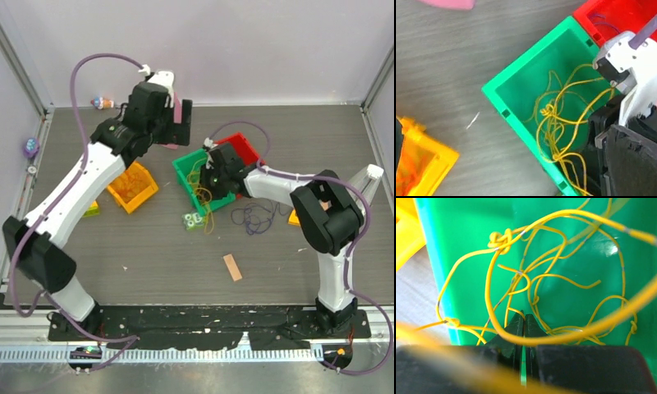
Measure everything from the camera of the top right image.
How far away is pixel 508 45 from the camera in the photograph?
16.72 inches

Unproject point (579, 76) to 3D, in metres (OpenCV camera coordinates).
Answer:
(0.066, -0.027, 0.430)

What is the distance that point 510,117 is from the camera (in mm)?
357

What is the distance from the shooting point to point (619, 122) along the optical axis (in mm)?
282

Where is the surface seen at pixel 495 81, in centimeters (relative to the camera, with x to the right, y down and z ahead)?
(-3.3, -1.7, 36.2)

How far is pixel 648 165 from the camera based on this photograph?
0.106 m

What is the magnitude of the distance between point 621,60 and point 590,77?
0.170 metres

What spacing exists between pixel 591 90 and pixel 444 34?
0.635ft

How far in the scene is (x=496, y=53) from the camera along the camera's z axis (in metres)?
0.422

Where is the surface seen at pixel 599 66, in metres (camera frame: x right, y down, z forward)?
(0.057, -0.025, 0.273)

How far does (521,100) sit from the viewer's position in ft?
1.376

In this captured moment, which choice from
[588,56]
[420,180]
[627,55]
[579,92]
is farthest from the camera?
[579,92]

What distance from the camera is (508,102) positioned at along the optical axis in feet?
1.368

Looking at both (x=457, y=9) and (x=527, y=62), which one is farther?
(x=457, y=9)

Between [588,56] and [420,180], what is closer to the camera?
[420,180]

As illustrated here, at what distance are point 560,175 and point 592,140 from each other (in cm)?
6.7

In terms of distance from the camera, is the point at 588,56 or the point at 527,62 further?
the point at 588,56

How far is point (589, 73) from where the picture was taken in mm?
429

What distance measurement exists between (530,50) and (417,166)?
187 millimetres

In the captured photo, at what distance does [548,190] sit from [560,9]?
22.3cm

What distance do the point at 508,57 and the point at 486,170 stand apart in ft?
0.453

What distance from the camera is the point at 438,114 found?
0.410m

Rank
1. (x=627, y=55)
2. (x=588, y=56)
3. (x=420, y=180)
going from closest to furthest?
(x=627, y=55), (x=420, y=180), (x=588, y=56)
